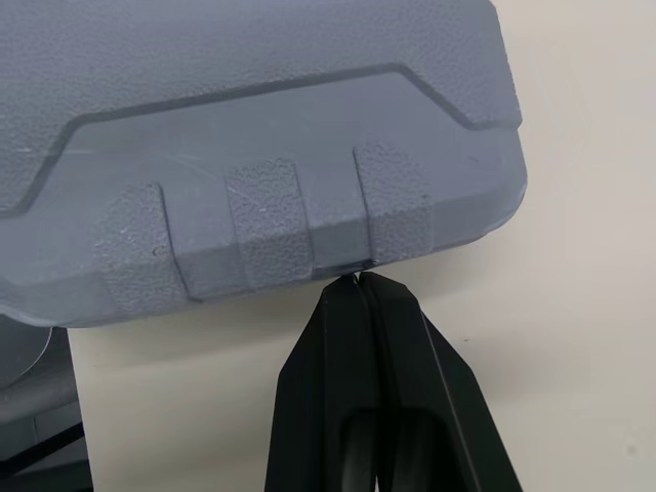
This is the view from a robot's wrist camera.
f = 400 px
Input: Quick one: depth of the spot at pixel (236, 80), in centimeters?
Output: 7.9 centimeters or so.
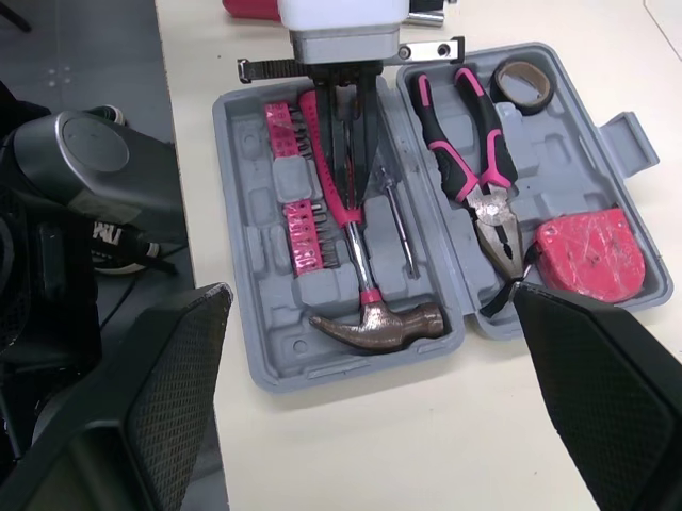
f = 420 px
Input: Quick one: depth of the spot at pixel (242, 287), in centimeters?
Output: 23.9 centimeters or so.
